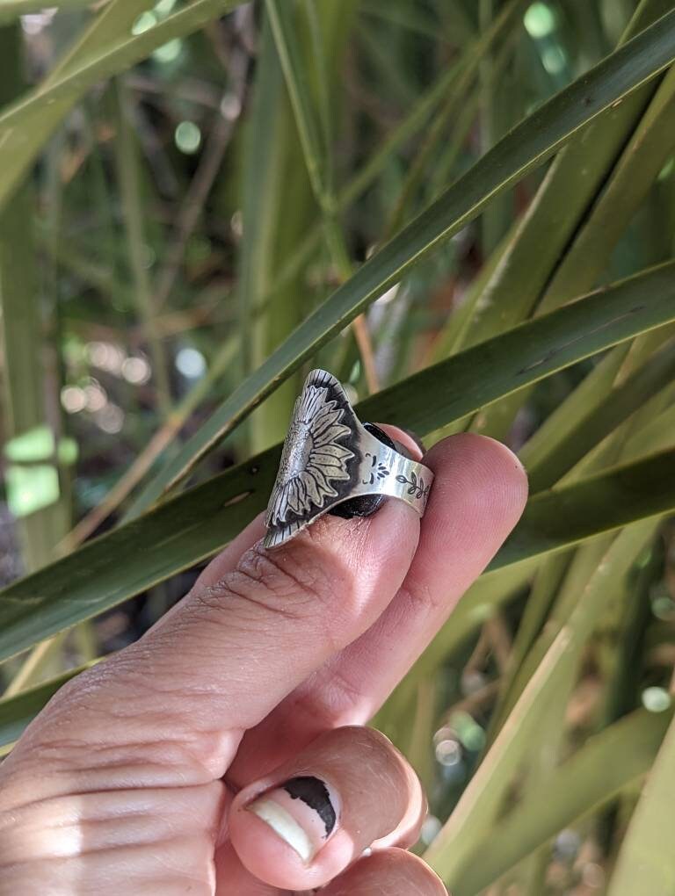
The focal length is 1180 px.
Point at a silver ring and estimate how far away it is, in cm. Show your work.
Position in the image: (334, 463)
Opposite edges: (275, 481), (420, 463)
Apparent span = sqrt((420 - 275)**2 + (481 - 463)**2) = 146 px
Actual span ~ 2.3 cm
Depth = focal length * actual span / apparent span = 1180 * 2.3 / 146 = 18.6 cm
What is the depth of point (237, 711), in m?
0.182
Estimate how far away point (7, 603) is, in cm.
19.9
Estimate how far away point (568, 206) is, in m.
0.208
